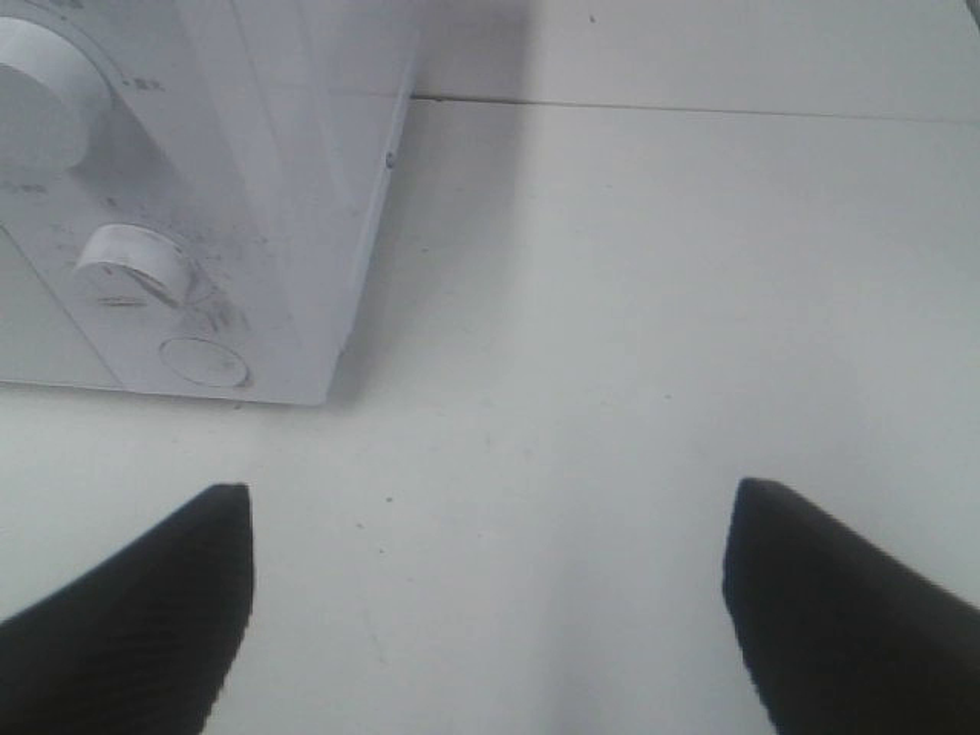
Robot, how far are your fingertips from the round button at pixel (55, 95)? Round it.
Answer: about 16 cm
